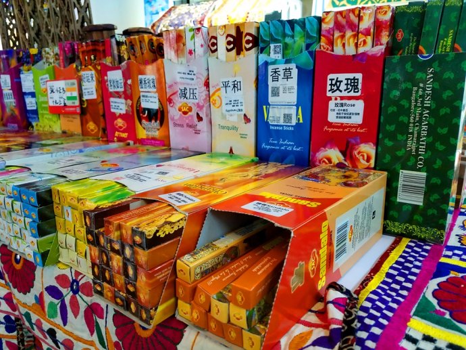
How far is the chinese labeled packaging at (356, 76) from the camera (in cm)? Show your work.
Edges: (358, 7), (337, 164)
Real span ~ 20.6 cm
Apparent span = sqrt((358 - 337)**2 + (164 - 7)**2) = 158 px
Focal length ~ 350 px
Distance from the camera = focal length * real span / apparent span = 350 * 20.6 / 158 = 45.6 cm
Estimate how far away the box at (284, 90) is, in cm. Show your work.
Edges: (290, 19), (279, 162)
Real span ~ 20.2 cm
Apparent span = sqrt((290 - 279)**2 + (162 - 19)**2) = 143 px
Distance from the camera = focal length * real span / apparent span = 350 * 20.2 / 143 = 49.4 cm
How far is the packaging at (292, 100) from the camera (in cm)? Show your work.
Edges: (291, 19), (279, 162)
Real span ~ 20.3 cm
Apparent span = sqrt((291 - 279)**2 + (162 - 19)**2) = 144 px
Distance from the camera = focal length * real span / apparent span = 350 * 20.3 / 144 = 49.3 cm
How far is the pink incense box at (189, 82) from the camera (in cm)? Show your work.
Edges: (186, 27), (191, 150)
Real span ~ 20.2 cm
Apparent span = sqrt((191 - 186)**2 + (150 - 27)**2) = 123 px
Distance from the camera = focal length * real span / apparent span = 350 * 20.2 / 123 = 57.5 cm
